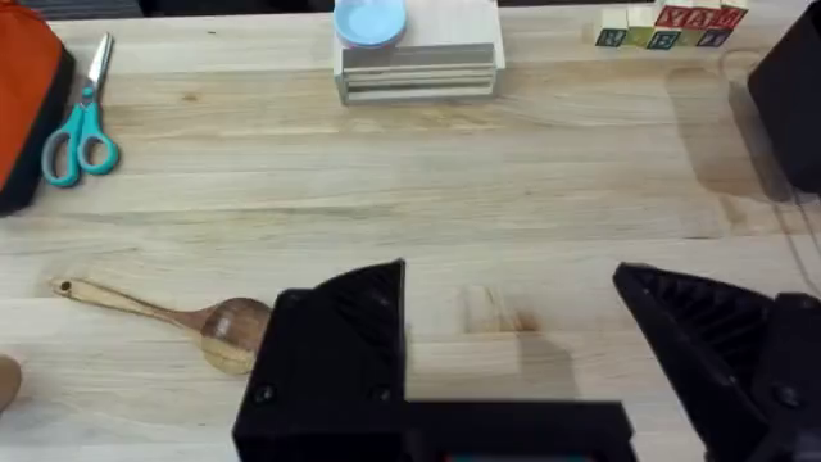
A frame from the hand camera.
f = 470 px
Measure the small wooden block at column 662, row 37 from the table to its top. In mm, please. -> approx. 28 millimetres
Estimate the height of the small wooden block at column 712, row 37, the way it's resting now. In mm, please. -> approx. 23 millimetres
